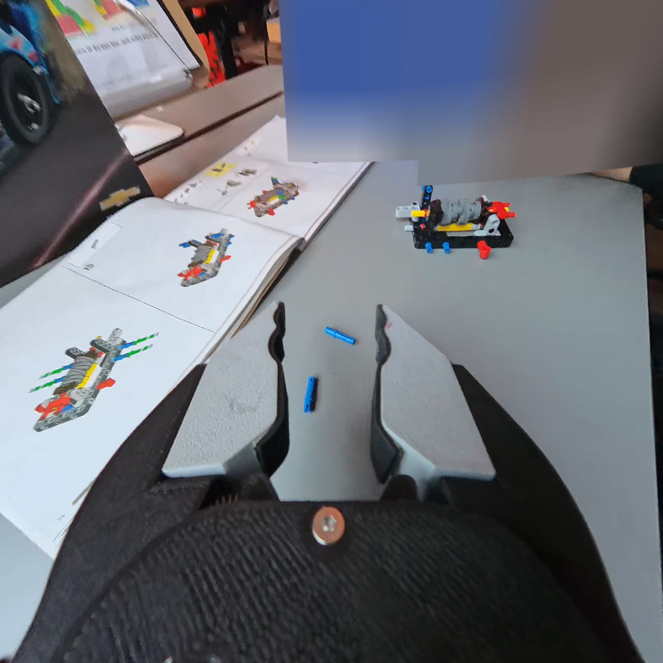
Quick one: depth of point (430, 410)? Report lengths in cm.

Roughly 7.7 cm.

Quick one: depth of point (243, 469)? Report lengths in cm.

Roughly 6.5 cm.

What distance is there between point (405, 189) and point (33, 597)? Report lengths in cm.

Roughly 42.1 cm.

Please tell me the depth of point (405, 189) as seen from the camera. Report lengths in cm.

Roughly 32.9 cm.

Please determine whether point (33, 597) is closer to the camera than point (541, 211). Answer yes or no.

Yes.

